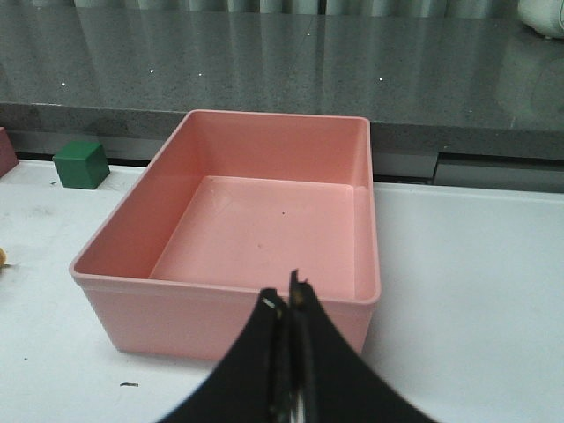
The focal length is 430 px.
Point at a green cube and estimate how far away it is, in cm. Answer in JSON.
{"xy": [81, 162], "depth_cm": 58.4}
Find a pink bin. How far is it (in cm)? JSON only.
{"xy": [249, 197], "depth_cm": 58.1}
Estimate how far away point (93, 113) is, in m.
0.613
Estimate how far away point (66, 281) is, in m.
0.466
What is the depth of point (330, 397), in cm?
6.7
